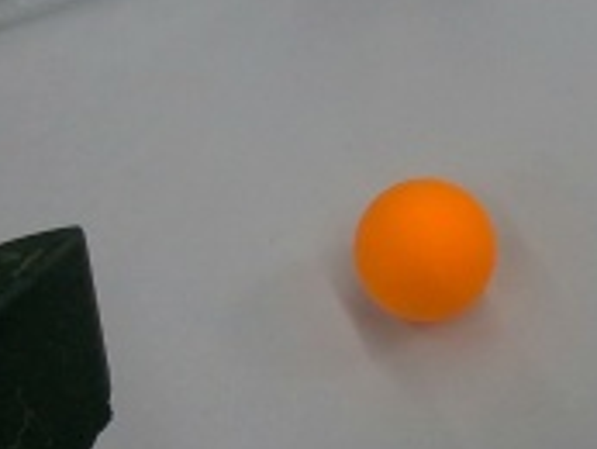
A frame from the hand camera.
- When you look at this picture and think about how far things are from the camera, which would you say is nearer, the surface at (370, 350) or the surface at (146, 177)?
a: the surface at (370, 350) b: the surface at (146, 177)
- a: the surface at (370, 350)
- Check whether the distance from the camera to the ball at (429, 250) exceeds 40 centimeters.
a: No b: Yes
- a: No
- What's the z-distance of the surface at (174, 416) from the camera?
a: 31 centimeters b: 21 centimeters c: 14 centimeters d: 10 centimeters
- b: 21 centimeters
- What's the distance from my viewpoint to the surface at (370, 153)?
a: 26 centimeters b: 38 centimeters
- a: 26 centimeters
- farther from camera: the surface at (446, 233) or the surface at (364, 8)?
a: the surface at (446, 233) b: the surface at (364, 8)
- b: the surface at (364, 8)
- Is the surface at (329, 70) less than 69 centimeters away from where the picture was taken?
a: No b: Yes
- b: Yes
